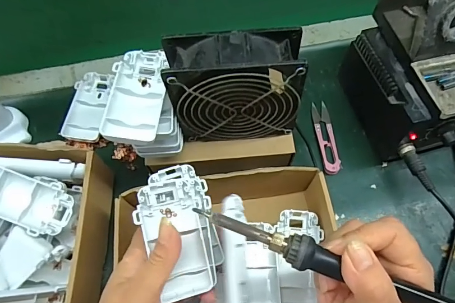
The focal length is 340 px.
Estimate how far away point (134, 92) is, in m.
0.301
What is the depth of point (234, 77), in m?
0.306
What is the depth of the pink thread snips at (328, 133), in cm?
43.8
